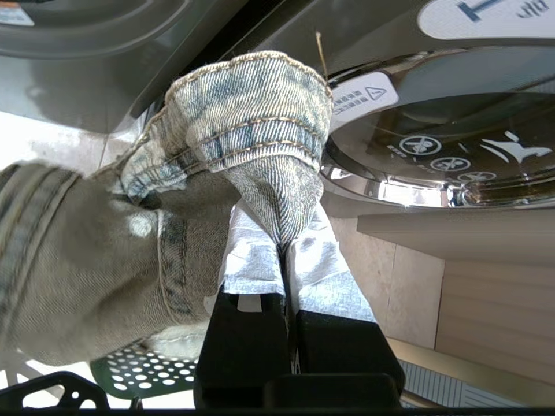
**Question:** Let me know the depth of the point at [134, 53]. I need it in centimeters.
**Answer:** 43.5 cm.

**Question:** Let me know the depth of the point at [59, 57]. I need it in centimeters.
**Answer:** 45.2 cm.

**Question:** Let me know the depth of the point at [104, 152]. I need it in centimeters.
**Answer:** 77.4 cm.

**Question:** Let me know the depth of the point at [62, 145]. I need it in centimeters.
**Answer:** 72.9 cm.

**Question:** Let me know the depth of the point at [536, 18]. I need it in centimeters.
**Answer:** 27.9 cm.

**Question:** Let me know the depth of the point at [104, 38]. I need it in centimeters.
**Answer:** 42.5 cm.

